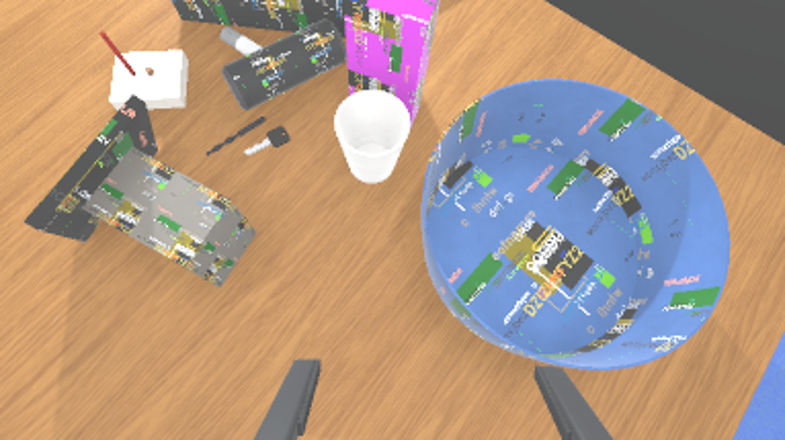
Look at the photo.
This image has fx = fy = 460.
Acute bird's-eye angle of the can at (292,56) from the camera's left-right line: 32 degrees
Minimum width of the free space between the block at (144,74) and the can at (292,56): 0.050 m
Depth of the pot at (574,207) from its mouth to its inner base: 0.109 m
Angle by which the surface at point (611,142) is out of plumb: 7 degrees
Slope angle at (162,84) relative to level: 1 degree
